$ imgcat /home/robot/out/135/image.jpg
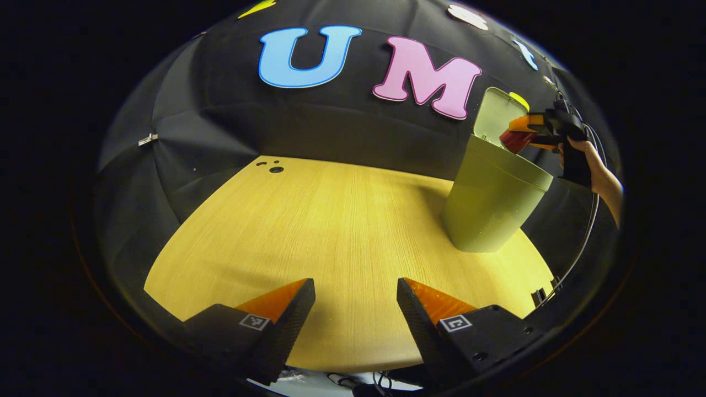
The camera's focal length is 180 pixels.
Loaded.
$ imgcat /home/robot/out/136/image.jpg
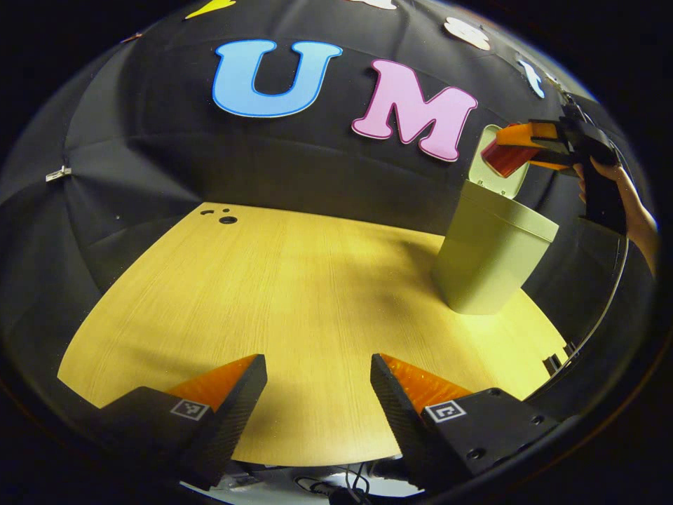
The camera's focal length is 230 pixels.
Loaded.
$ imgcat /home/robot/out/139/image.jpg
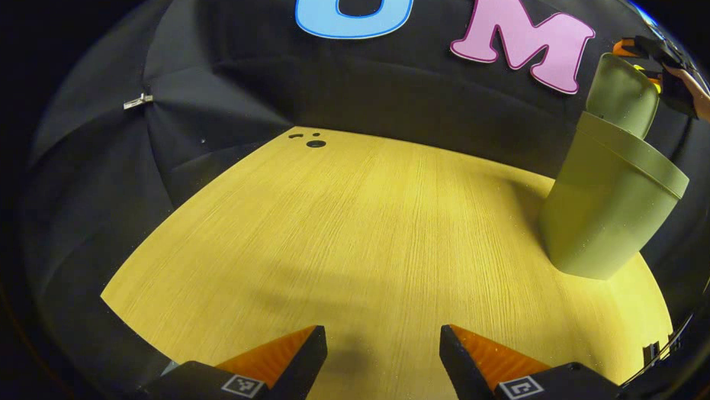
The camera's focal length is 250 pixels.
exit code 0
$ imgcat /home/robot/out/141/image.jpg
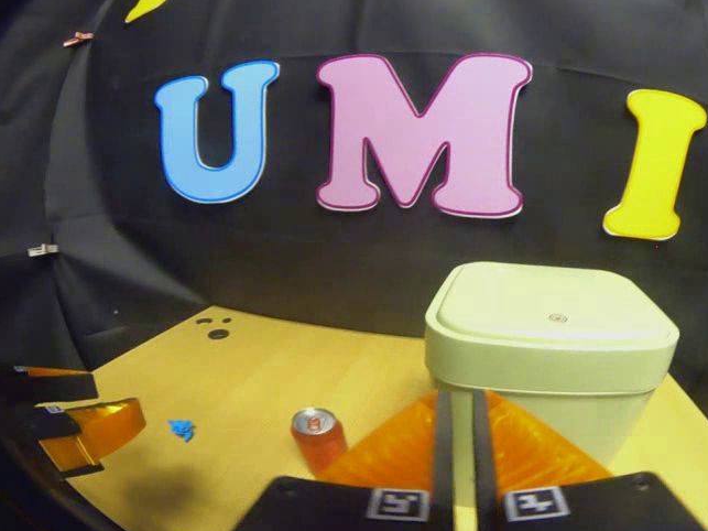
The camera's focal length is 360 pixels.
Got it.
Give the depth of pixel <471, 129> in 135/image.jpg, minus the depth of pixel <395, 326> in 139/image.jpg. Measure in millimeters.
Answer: 266
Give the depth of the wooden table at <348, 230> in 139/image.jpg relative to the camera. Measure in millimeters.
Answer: 366
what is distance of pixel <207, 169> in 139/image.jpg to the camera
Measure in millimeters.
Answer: 697
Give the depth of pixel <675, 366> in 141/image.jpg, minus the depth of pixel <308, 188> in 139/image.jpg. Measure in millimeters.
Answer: 77
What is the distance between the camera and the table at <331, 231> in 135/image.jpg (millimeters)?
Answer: 378
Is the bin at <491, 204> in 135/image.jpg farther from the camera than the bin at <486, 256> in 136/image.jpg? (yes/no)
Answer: No
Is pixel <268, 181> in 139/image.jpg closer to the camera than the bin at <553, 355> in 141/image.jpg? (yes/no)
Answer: No
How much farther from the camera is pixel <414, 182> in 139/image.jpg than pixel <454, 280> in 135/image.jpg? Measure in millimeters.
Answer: 231
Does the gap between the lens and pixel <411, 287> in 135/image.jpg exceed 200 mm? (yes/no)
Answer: No
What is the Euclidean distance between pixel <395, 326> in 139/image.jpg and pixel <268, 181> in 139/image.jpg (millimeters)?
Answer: 392
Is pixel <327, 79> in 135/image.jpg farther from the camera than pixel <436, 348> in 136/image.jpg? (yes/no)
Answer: Yes
